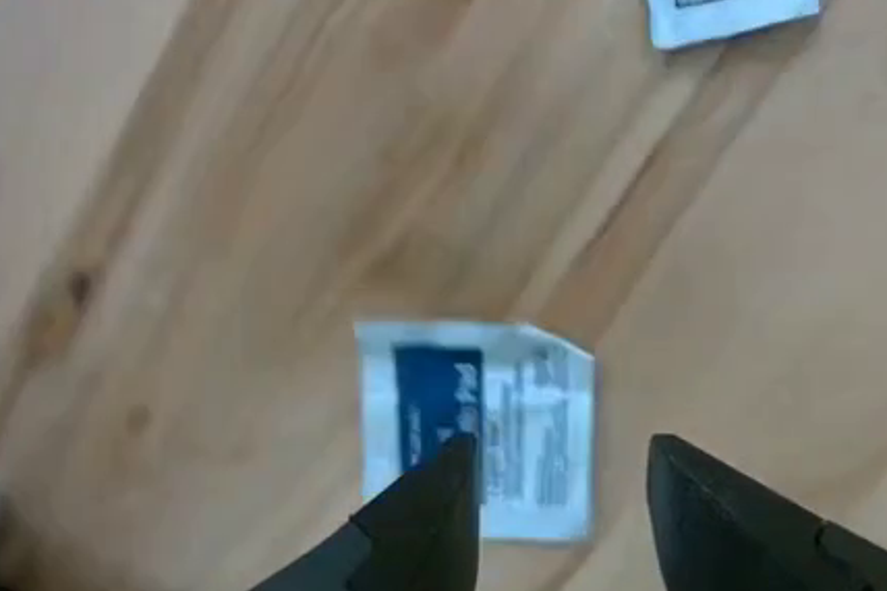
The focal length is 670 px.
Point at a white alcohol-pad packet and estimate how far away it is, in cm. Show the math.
Location: (492, 380)
Edge pixels: (363, 431), (593, 431)
Span in pixels = 593 - 363 = 230 px
True span ≈ 5.3 cm
Depth = focal length * true span / span in pixels = 670 * 5.3 / 230 = 15.4 cm
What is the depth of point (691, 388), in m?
0.155
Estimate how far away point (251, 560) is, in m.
0.161
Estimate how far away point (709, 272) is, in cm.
14.8
